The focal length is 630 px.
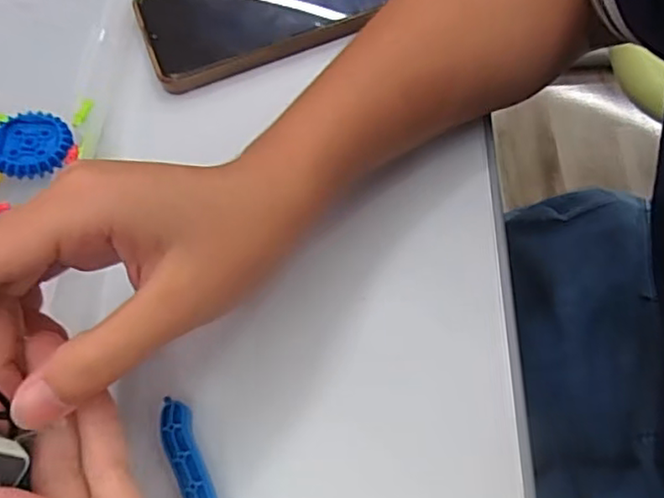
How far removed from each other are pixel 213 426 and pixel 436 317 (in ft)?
0.37

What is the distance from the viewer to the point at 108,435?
0.21 m

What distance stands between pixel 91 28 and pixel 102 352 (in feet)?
0.82

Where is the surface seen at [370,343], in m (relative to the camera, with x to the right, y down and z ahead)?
(0.018, 0.043, 0.290)

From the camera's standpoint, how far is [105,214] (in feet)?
0.65

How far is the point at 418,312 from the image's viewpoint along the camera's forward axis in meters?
0.29

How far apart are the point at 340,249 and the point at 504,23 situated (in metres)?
0.12

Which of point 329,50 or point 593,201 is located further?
point 593,201

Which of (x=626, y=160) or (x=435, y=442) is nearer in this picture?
(x=435, y=442)

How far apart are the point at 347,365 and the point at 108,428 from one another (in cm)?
10.9

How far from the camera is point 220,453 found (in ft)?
0.88

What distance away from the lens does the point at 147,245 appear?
20.7 cm

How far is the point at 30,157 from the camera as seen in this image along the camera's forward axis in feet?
1.03

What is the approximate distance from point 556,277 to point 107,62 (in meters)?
0.31

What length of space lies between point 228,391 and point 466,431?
10.7 cm

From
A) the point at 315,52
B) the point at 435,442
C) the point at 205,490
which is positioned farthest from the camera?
the point at 315,52

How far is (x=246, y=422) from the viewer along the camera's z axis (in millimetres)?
273

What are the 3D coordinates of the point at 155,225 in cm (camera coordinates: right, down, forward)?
(-5.7, -0.8, 20.4)

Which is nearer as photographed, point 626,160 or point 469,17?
point 469,17

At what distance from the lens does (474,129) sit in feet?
1.02

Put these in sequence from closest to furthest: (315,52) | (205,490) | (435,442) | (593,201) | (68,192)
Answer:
(68,192) → (205,490) → (435,442) → (315,52) → (593,201)

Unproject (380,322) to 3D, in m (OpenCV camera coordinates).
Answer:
(0.023, 0.034, 0.292)

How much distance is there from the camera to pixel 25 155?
0.31m
